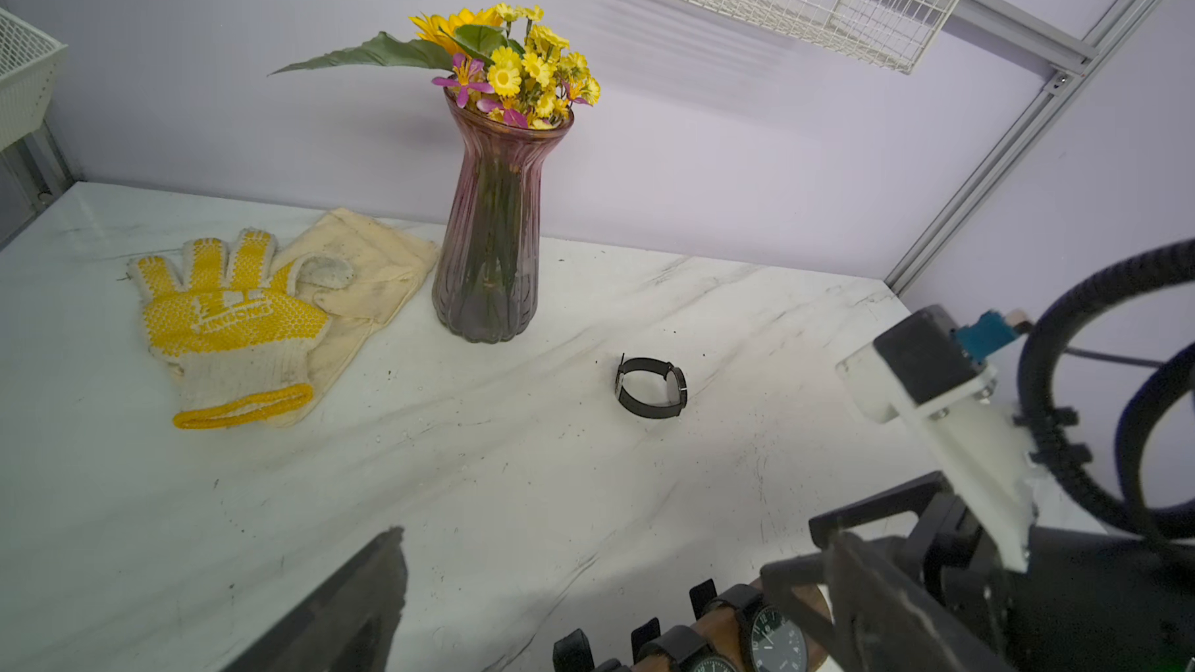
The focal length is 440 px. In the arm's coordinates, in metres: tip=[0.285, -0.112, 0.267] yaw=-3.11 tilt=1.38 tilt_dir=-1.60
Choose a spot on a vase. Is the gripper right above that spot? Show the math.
Vase: at (488, 231)
Going straight down, the gripper lands: below the picture
Gap right in the picture ≈ -0.081 m
Gap up in the picture ≈ 0.292 m
Picture right, in the arm's axes = (cos(yaw), sin(yaw)) = (cos(-3.11), sin(-3.11)) = (-1.000, -0.032)
Picture up, in the arm's axes = (-sin(yaw), cos(yaw)) = (0.032, -1.000)
Move = gap right × picture right + gap up × picture up = -0.081 × (-1.000, -0.032) + 0.292 × (0.032, -1.000) = (0.090, -0.289) m
New position = tip + move = (0.285, -0.112) + (0.090, -0.289) = (0.375, -0.401) m
Distance to move = √(0.090² + (-0.289)²) = 0.303 m
Lined up (within 0.02 m)? 0.303 ≥ 0.02, so no
